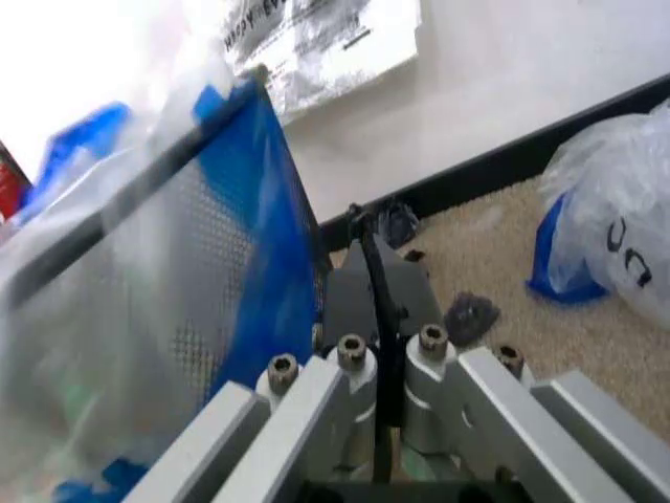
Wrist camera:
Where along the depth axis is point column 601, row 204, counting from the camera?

279 millimetres.

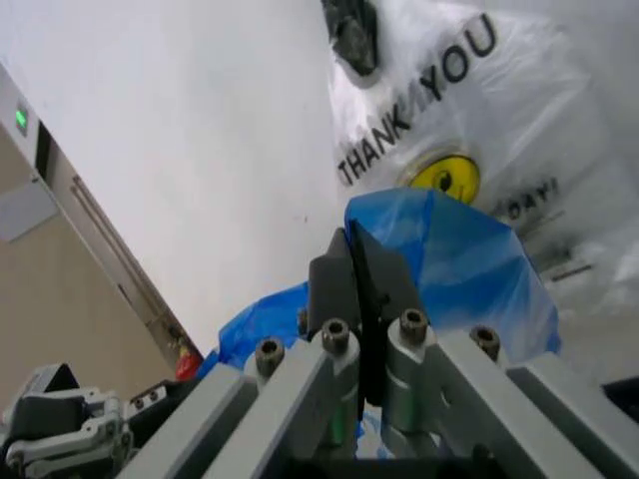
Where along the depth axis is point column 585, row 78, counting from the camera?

301 millimetres.

